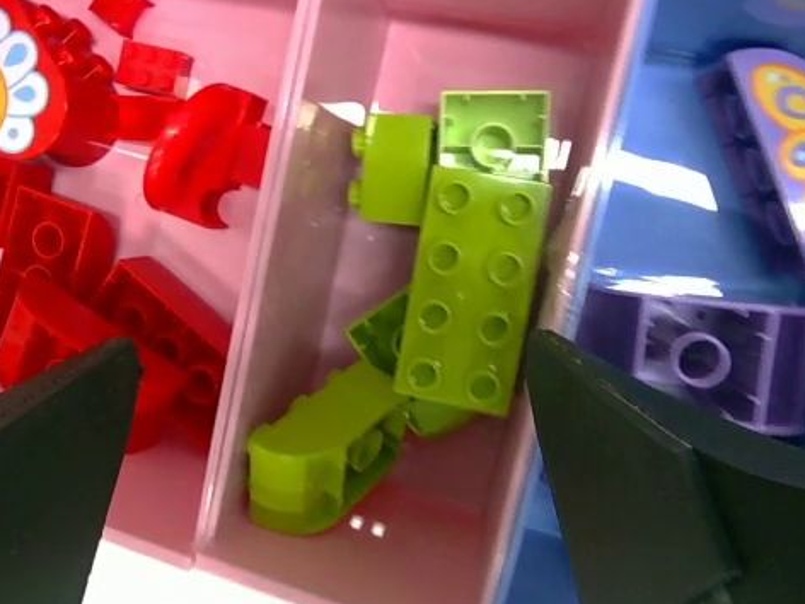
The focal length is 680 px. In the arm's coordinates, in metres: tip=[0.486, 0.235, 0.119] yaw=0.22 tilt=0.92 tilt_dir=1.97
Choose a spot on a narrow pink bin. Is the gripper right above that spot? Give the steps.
Narrow pink bin: at (422, 9)
Spot straight below the gripper: (384, 326)
Error right in the picture: about 0.014 m
Error up in the picture: about 0.098 m
Picture right, in the arm's axes = (cos(yaw), sin(yaw)) = (cos(0.22), sin(0.22)) = (0.976, 0.218)
Picture up, in the arm's axes = (-sin(yaw), cos(yaw)) = (-0.218, 0.976)
Move = error right * picture right + error up * picture up = 0.014 * (0.976, 0.218) + 0.098 * (-0.218, 0.976) = (-0.008, 0.099) m
New position = tip + move = (0.486, 0.235) + (-0.008, 0.099) = (0.478, 0.334) m
Length of the move = sqrt((-0.008)^2 + 0.099^2) = 0.099 m
Lined up (within 0.02 m)? 0.099 >= 0.02, so no
